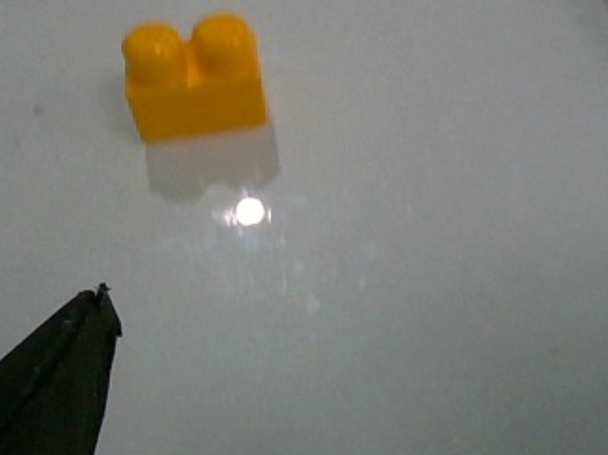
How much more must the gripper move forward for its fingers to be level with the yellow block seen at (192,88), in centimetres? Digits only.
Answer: 23.4
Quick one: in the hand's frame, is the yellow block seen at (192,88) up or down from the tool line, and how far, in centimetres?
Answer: 9.4 down
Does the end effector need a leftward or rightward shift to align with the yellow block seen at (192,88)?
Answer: left
